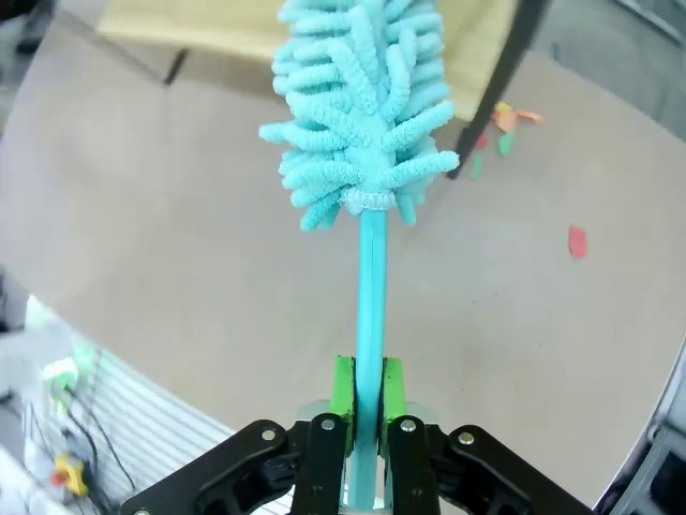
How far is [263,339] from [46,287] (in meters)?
0.468

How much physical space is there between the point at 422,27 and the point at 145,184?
0.493 m

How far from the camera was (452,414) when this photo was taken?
40.3 cm

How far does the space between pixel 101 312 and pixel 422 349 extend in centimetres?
48.4

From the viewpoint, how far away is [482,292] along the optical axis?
392 millimetres

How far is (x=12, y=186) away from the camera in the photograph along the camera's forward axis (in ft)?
2.074

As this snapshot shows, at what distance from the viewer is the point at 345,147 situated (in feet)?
0.411

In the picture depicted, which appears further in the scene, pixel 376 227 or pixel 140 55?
pixel 140 55

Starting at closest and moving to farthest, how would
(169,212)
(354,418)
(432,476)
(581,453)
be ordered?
(432,476) < (354,418) < (581,453) < (169,212)

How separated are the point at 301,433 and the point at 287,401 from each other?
1.236 ft

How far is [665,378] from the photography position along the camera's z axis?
1.075ft

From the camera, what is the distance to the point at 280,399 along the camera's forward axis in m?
0.460

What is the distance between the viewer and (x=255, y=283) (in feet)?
1.522

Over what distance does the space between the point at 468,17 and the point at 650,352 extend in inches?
15.58

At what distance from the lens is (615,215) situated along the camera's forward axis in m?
0.347

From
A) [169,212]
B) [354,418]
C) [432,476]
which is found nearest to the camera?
[432,476]

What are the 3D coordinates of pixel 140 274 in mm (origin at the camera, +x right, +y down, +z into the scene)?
(-276, 10, 516)

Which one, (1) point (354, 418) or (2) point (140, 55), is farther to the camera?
(2) point (140, 55)

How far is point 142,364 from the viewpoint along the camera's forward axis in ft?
1.713

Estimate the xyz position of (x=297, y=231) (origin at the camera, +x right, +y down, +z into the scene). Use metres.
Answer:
(-0.042, -0.041, 0.448)

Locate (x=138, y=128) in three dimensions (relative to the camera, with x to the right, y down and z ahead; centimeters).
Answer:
(-29.3, -20.8, 51.4)

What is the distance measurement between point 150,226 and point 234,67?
0.249 metres

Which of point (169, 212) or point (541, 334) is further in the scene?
point (169, 212)
